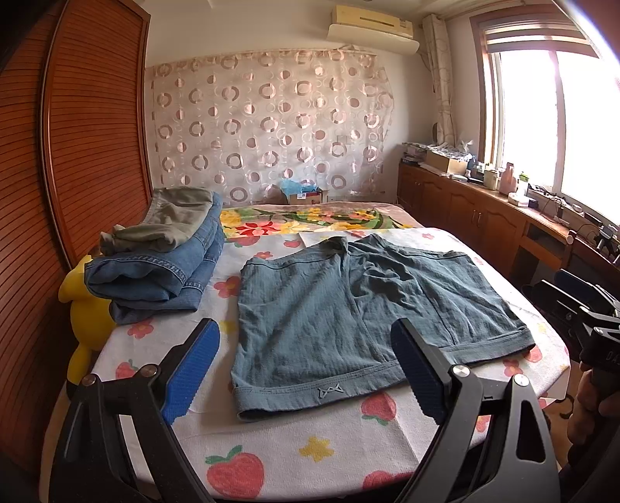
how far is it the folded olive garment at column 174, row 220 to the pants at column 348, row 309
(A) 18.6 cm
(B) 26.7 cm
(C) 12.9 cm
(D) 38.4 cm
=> B
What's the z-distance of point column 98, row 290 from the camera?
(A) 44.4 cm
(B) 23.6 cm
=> B
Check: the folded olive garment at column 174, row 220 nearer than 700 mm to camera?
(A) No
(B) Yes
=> B
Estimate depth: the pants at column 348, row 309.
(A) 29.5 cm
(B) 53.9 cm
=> A
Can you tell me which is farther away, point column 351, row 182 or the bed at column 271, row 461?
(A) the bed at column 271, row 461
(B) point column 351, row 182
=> B
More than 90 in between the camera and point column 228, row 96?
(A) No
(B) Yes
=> A
